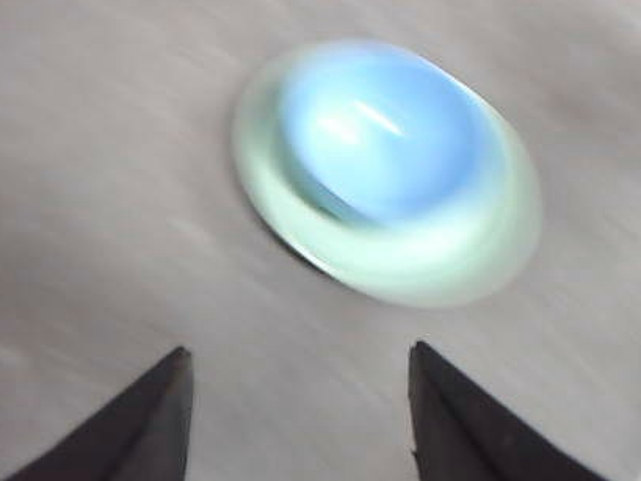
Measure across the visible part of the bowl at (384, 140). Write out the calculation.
Physical size ≈ 14.2 cm
Edges: (281, 132), (488, 132)
Size in the image = 488 - 281 = 207 px
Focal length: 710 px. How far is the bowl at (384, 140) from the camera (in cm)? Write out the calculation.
Distance = focal length · physical size / size in the image = 710 · 14.2 / 207 = 48.7 cm
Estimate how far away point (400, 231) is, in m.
0.483
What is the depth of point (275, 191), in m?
0.466
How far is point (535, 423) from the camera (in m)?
0.441
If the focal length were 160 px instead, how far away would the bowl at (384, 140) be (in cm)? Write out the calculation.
Distance = focal length · physical size / size in the image = 160 · 14.2 / 207 = 11.0 cm
